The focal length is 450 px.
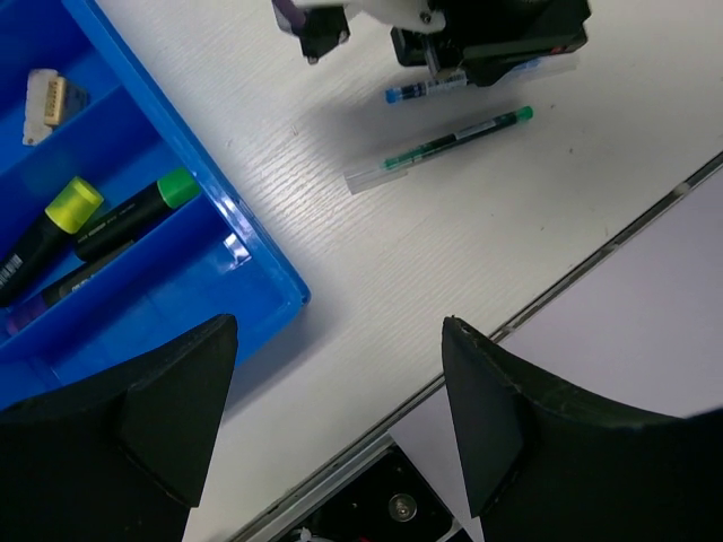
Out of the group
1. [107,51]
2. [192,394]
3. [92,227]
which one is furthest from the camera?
[92,227]

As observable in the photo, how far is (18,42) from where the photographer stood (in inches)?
11.35

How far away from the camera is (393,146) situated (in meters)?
0.32

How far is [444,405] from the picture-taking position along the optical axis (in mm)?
315

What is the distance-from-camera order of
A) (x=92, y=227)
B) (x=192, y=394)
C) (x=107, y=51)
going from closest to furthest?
(x=192, y=394), (x=107, y=51), (x=92, y=227)

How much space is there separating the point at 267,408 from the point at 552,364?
0.678ft

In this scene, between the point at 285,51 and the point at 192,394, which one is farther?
the point at 285,51

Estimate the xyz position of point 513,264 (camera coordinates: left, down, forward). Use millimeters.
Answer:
(-115, -8, 318)

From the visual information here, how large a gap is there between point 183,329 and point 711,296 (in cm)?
37.9

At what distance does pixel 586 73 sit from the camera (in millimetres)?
318

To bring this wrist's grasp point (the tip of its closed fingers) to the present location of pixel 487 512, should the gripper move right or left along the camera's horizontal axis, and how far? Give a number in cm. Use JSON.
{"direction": "right", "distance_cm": 3.5}

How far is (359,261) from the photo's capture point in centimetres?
31.9

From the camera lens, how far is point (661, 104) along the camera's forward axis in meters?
0.32

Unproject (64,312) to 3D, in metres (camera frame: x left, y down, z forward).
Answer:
(0.181, 0.023, 0.276)

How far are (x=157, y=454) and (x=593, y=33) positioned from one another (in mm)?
379

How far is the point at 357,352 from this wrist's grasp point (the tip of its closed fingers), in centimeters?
17.4

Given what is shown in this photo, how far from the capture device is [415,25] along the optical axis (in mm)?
204

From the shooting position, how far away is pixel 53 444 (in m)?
0.06

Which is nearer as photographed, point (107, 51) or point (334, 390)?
point (107, 51)

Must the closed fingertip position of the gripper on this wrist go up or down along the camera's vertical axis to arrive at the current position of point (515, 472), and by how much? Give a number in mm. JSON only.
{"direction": "down", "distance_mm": 20}

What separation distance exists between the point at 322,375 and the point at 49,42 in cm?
29.8

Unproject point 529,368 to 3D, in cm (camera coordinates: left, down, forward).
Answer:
(-3.9, 2.0, 9.7)

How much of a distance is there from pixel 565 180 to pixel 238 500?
33.1 centimetres

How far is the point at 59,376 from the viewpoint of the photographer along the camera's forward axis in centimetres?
31.7

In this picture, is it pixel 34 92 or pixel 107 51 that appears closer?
pixel 107 51

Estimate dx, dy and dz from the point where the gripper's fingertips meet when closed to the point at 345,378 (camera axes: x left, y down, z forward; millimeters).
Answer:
(0, 57, 169)

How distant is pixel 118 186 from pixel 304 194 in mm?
136
